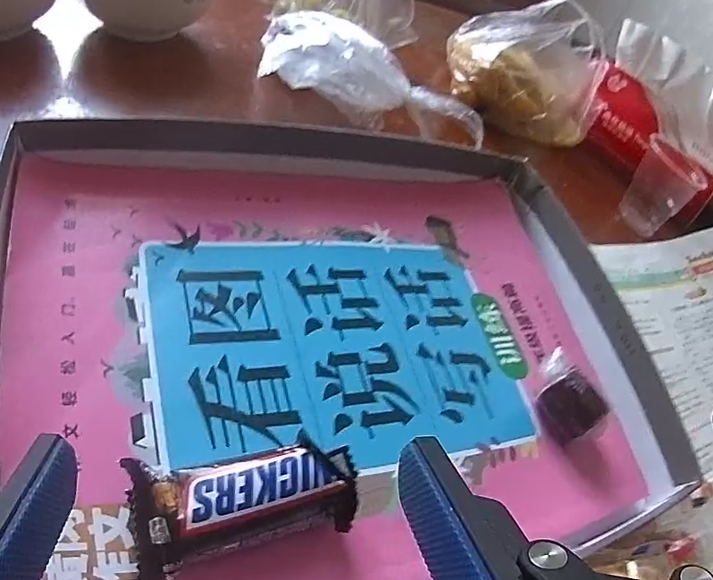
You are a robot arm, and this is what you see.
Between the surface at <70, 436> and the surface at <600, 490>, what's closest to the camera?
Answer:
the surface at <70, 436>
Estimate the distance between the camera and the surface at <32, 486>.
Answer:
~0.084 m
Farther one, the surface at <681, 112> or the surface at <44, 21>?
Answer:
the surface at <681, 112>
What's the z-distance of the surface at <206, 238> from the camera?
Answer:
~0.242 m
